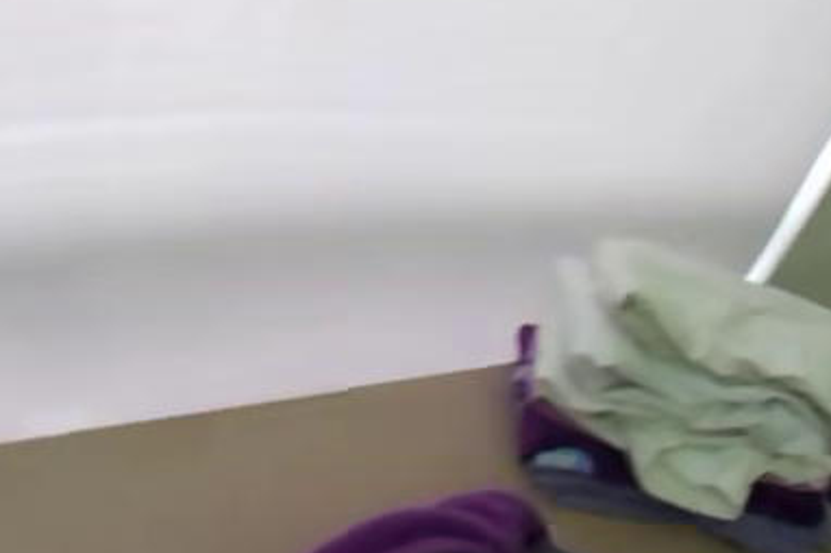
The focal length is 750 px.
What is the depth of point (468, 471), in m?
0.647
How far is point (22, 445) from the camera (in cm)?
49.6
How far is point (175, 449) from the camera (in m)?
0.554
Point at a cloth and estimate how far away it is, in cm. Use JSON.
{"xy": [712, 373], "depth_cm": 60.8}
